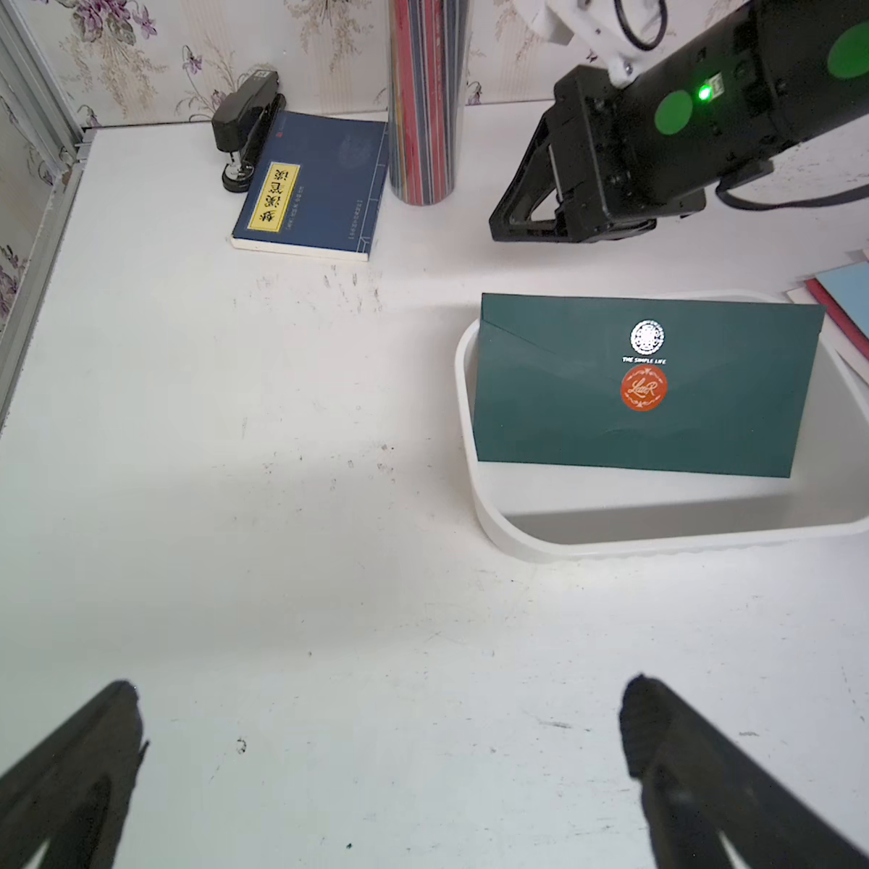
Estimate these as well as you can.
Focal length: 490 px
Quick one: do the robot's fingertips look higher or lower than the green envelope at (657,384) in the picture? Lower.
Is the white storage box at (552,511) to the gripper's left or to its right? right
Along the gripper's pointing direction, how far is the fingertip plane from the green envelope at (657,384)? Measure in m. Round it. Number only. 0.22
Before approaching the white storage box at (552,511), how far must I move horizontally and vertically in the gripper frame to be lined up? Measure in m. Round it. right: 0.11 / down: 0.11
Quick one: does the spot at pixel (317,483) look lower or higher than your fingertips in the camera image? Higher.
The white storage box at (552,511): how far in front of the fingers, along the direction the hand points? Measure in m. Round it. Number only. 0.21
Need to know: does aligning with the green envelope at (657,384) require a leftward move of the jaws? No.
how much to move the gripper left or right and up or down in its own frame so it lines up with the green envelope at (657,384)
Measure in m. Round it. right: 0.17 / down: 0.03
